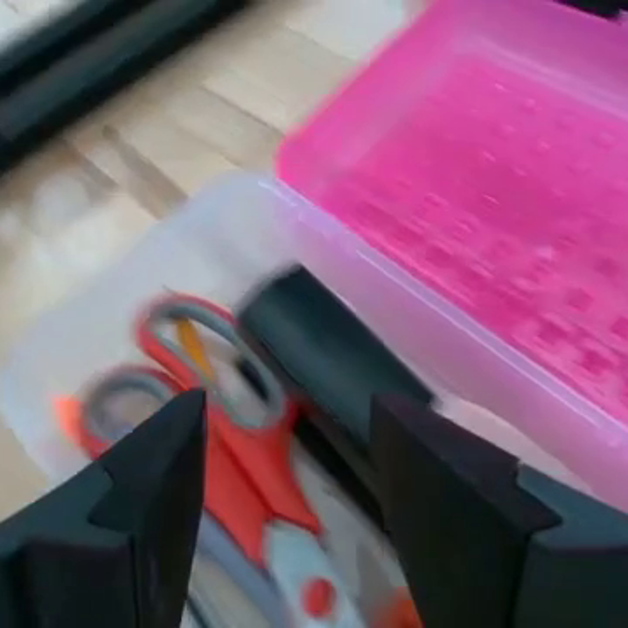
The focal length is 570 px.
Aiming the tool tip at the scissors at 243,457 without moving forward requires 1.1 centimeters left and 4.6 centimeters down.
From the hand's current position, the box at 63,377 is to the left.
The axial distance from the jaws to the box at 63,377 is 9.5 centimeters.
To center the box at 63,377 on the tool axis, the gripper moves 7.8 centimeters left and 4.1 centimeters down.
